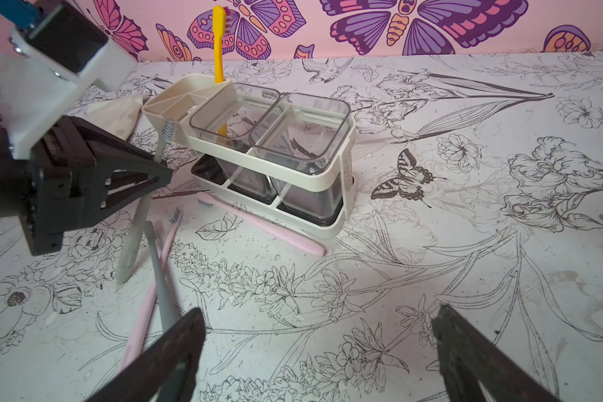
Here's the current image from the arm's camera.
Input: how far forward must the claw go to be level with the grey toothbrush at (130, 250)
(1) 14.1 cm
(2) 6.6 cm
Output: (1)
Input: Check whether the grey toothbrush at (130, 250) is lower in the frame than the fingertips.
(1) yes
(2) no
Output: (2)
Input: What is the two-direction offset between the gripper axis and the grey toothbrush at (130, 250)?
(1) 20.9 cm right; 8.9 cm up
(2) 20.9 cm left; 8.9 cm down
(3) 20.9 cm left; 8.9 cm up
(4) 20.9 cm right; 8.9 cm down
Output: (2)
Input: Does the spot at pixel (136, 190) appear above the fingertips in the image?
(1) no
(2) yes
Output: (2)
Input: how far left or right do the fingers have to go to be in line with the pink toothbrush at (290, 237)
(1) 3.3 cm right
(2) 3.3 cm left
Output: (2)
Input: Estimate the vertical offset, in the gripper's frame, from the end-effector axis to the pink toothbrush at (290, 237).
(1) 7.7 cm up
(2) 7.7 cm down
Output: (2)
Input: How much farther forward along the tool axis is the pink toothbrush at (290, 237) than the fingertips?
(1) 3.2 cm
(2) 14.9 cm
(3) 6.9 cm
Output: (2)
